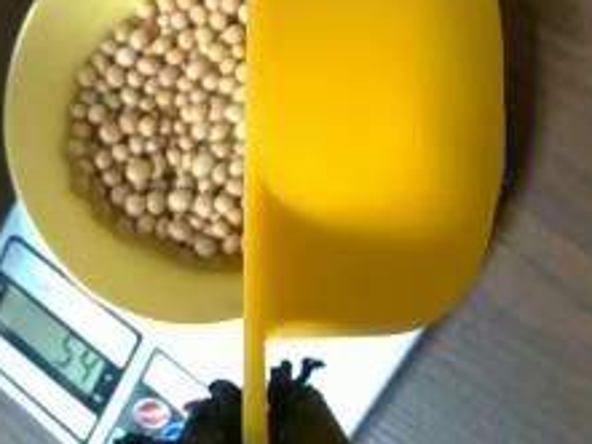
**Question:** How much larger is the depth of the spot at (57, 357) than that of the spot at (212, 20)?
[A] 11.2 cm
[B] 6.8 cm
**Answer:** [B] 6.8 cm

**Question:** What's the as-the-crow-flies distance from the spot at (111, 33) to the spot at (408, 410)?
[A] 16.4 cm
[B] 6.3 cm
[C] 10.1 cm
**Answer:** [A] 16.4 cm

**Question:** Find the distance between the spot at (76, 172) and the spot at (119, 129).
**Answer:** 1.9 cm

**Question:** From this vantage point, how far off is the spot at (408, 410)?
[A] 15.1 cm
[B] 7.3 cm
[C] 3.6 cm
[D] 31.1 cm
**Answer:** [D] 31.1 cm

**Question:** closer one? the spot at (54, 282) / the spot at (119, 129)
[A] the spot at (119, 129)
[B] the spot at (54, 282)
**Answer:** [A] the spot at (119, 129)

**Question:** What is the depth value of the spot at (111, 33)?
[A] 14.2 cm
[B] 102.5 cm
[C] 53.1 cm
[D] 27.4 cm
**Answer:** [D] 27.4 cm

